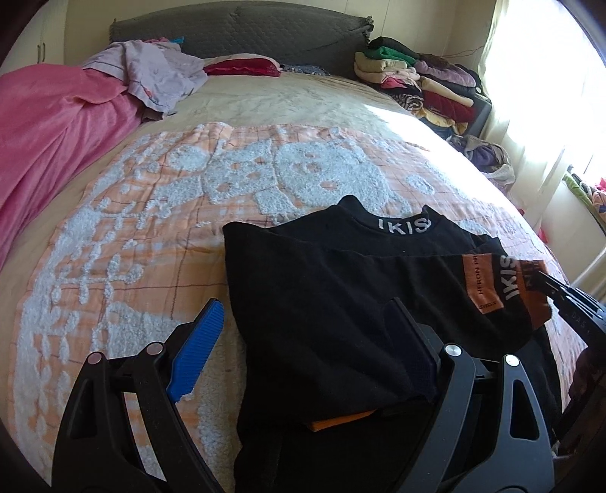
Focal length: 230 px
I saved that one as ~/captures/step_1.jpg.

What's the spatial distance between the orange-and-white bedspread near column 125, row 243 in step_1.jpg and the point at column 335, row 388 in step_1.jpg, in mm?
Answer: Around 243mm, point to point.
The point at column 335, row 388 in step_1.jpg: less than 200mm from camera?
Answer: Yes.
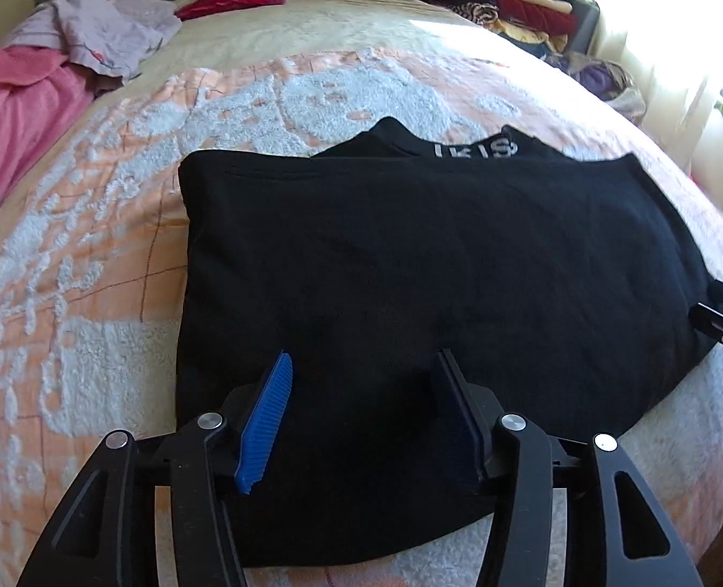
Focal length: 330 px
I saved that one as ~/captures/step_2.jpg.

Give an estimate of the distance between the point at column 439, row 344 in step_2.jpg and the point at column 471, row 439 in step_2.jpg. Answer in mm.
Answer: roughly 62mm
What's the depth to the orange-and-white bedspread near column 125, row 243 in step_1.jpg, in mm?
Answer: 201mm.
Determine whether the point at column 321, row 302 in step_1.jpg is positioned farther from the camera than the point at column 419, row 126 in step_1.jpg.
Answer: No.
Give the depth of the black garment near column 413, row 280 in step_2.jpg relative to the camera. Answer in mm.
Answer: 151mm from the camera.
